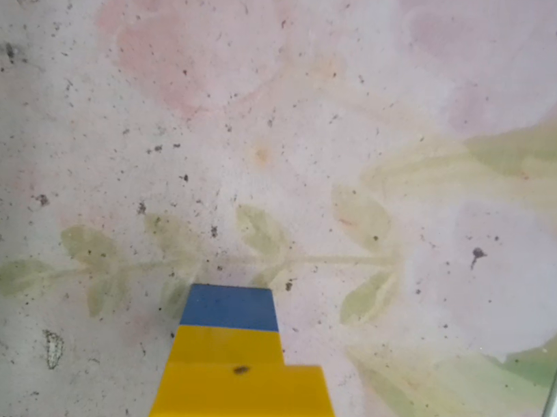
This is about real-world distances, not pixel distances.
distance point (1, 185) to point (169, 23) - 85 mm
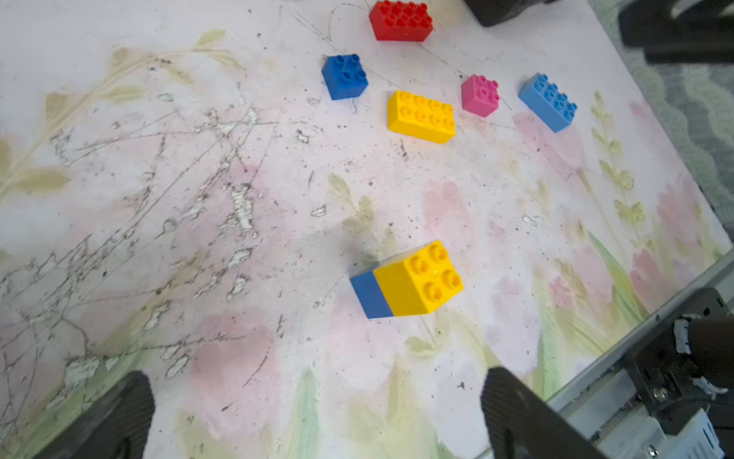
distance point (252, 266) to point (725, 41) - 247 mm
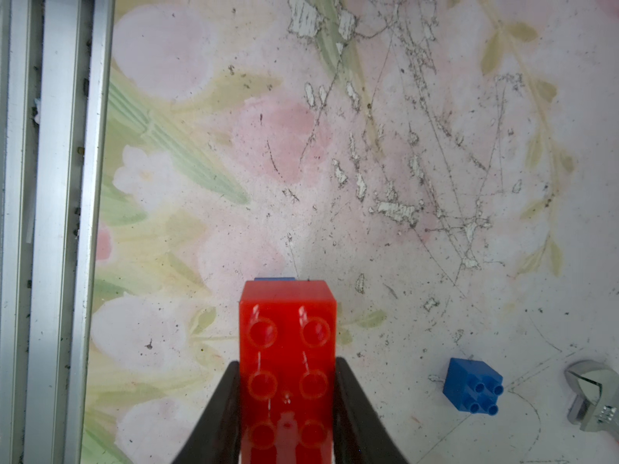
distance point (387, 73) to point (479, 180) - 108 mm
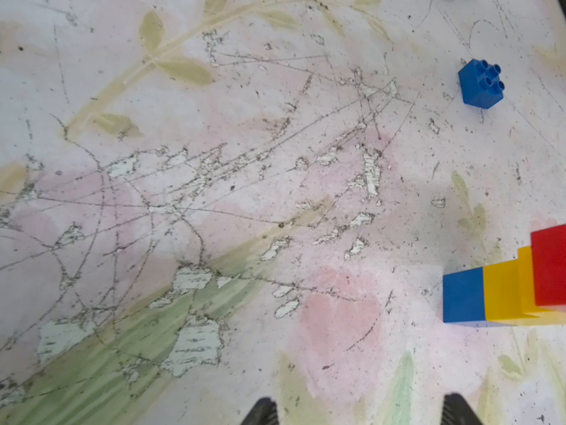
distance point (58, 219) to point (174, 266) - 52 mm
